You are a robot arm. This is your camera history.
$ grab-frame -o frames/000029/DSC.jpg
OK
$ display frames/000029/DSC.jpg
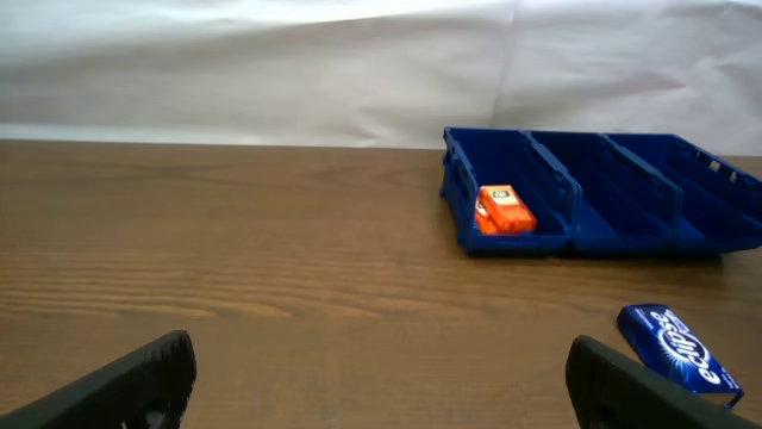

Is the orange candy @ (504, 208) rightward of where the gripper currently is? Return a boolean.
True

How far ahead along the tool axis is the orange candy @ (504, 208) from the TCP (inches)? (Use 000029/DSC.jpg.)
11.1 inches

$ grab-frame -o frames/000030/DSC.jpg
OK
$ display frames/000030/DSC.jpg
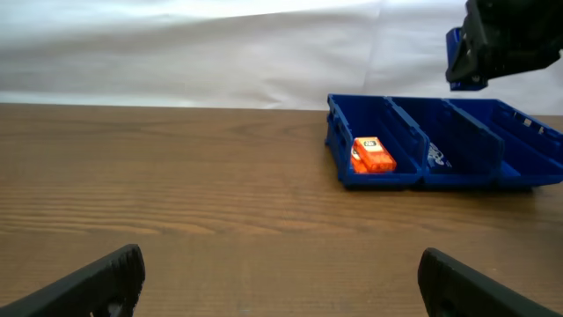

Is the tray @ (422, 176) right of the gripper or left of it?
Right

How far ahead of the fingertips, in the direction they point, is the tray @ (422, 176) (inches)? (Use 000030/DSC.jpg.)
10.1 inches

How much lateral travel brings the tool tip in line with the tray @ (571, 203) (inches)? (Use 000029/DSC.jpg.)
Right by 6.7 inches

